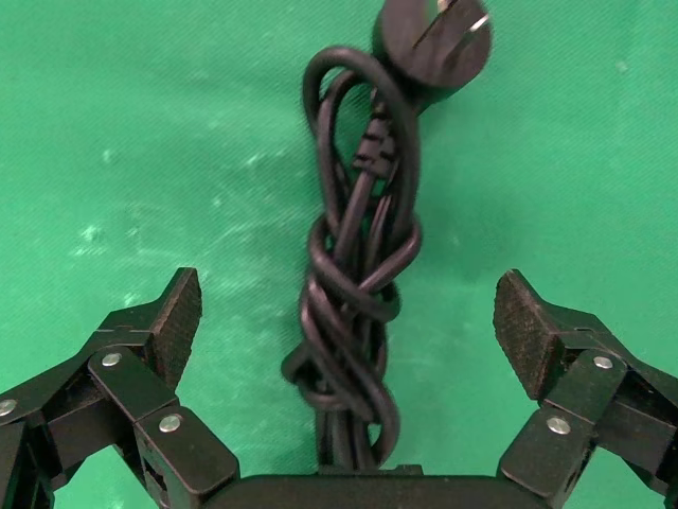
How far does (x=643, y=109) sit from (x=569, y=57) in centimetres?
3.6

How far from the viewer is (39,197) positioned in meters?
0.179

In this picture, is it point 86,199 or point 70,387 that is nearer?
point 70,387

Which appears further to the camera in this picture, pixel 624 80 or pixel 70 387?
pixel 624 80

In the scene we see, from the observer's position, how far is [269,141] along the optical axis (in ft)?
0.593

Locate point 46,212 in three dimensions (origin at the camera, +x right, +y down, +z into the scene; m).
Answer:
(-0.118, -0.017, 0.180)

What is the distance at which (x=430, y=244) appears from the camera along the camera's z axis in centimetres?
18.4

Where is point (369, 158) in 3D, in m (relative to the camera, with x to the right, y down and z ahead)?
(0.010, -0.032, 0.154)

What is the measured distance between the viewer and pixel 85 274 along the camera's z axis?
0.184m

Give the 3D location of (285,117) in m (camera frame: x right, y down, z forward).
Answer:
(-0.021, -0.053, 0.179)

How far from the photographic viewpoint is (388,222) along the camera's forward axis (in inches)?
6.32

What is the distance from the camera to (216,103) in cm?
17.7

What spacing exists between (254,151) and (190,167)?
1.04 inches

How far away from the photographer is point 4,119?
17.3 cm

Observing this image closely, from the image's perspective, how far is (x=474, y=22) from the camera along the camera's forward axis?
13.7cm

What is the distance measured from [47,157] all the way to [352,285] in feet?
0.431

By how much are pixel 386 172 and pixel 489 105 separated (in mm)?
55

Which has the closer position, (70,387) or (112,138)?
(70,387)

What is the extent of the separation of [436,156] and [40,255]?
16.3cm

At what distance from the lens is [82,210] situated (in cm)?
18.0
